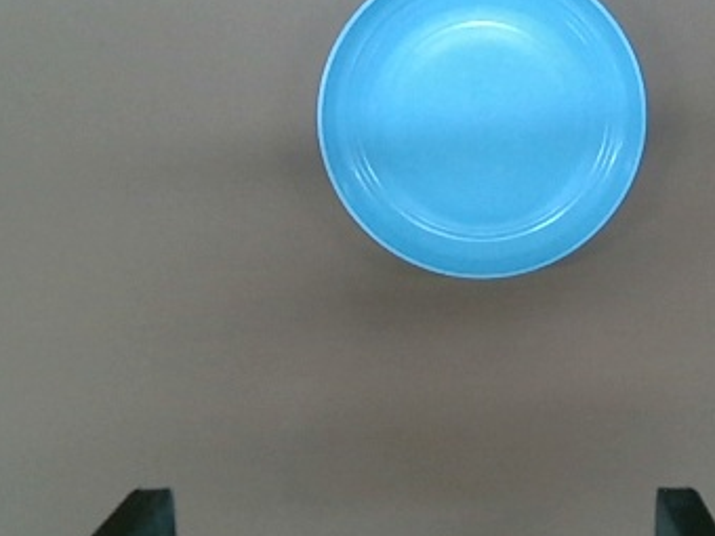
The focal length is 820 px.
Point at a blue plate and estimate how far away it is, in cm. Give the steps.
Position in the image: (484, 95)
Endpoints: (318, 115), (644, 115)
Span in pixels = 644 - 318 = 326 px
True span: about 19.6 cm
Depth = focal length * true span / span in pixels = 820 * 19.6 / 326 = 49.3 cm
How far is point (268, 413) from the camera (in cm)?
56.2
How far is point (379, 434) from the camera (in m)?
0.57
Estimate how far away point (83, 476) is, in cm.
57.3
